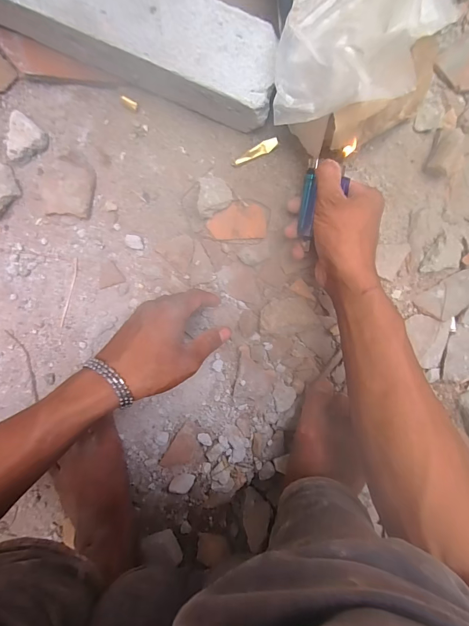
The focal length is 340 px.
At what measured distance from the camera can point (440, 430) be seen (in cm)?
27.2

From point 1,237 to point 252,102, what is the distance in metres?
0.333

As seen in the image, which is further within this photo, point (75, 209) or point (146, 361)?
point (75, 209)

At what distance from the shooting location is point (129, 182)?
41.0 cm

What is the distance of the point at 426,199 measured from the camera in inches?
16.54

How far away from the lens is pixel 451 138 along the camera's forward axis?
382 mm

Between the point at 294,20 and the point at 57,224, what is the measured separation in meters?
0.330

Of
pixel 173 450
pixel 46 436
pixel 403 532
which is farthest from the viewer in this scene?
pixel 173 450

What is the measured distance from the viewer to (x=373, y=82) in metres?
0.248

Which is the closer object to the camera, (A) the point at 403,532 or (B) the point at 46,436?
(B) the point at 46,436

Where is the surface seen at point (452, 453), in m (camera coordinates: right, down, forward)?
(0.172, 0.111, 0.266)

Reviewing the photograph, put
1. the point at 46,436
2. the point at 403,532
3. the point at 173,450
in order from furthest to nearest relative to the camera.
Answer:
the point at 173,450, the point at 403,532, the point at 46,436

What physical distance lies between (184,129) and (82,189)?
14.0cm

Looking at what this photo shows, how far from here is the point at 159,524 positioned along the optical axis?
1.559 ft

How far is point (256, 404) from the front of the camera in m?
0.453

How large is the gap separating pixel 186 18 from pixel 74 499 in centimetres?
53.2

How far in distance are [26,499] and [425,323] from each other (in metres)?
0.585

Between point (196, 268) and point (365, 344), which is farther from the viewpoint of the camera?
point (196, 268)

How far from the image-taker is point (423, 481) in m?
0.263

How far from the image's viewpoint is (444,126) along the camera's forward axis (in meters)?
0.396

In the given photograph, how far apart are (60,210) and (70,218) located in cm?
1.7

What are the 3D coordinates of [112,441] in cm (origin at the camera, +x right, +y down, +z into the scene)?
(-15.9, 16.7, 44.1)

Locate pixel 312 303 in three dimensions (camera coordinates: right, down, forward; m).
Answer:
(0.099, -0.013, 0.433)
